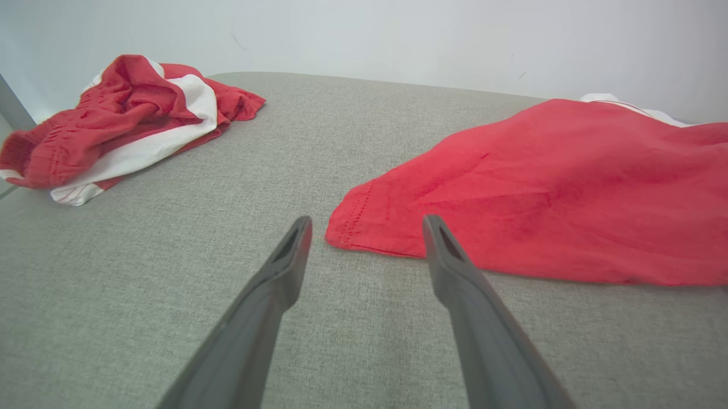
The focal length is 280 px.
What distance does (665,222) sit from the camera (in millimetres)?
186

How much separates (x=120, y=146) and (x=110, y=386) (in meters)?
0.183

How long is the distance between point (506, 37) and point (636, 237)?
501mm

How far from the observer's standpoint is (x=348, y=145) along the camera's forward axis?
26.3cm

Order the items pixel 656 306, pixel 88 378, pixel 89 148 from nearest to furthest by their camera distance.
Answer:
pixel 88 378
pixel 656 306
pixel 89 148

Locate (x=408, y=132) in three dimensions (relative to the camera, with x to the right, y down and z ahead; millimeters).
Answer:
(45, -88, 284)

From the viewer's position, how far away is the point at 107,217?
0.201m

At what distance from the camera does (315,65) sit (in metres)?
0.582

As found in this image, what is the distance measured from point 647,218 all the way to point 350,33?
0.558 metres

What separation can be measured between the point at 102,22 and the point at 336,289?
0.829 m

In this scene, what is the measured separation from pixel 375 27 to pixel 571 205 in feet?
1.671

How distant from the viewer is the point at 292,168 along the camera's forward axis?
238mm

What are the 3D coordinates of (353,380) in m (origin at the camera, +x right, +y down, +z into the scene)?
(-0.006, 0.085, 0.141)

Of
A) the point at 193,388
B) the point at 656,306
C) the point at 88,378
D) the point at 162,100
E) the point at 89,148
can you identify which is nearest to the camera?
the point at 193,388

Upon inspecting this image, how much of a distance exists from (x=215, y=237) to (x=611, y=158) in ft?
0.997

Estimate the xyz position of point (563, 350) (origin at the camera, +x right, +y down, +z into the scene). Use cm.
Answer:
(11.1, 7.5, 15.0)

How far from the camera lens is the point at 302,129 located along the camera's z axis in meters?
0.285

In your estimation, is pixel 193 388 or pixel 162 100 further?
pixel 162 100

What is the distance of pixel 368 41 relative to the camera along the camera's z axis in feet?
1.791

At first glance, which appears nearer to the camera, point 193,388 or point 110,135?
point 193,388

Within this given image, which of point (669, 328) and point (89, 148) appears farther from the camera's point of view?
point (89, 148)

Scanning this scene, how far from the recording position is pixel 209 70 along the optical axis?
1.984 feet

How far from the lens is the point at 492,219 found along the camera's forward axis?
194mm
